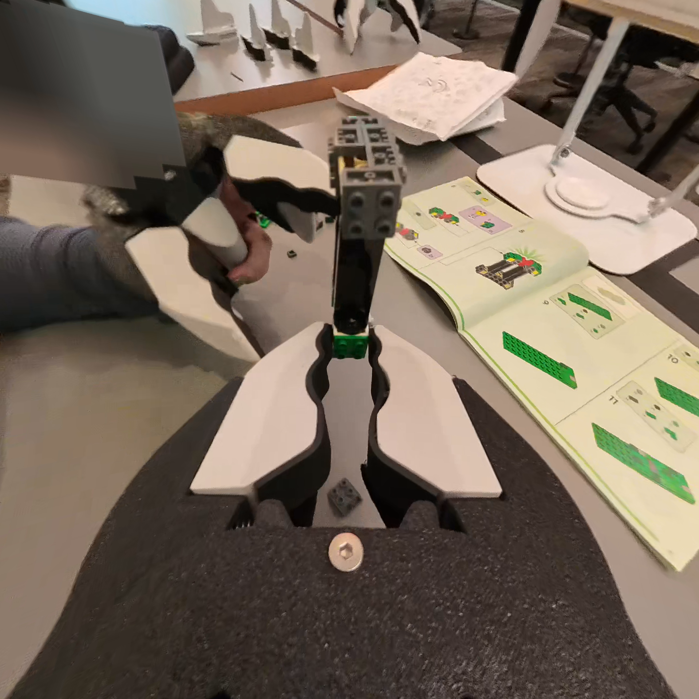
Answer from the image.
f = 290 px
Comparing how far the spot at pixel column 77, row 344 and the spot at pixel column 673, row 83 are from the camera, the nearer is the spot at pixel column 77, row 344.
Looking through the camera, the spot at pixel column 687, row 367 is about 250 millimetres away.
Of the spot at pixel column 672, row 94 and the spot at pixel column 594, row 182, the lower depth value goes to the spot at pixel column 594, row 182.
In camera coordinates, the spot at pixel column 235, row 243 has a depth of 187 millimetres.
